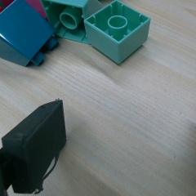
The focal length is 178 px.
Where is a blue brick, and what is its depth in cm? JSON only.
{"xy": [17, 37], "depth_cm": 11.2}
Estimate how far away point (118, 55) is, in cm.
11.7
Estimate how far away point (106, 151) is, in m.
0.099
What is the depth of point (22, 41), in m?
0.113
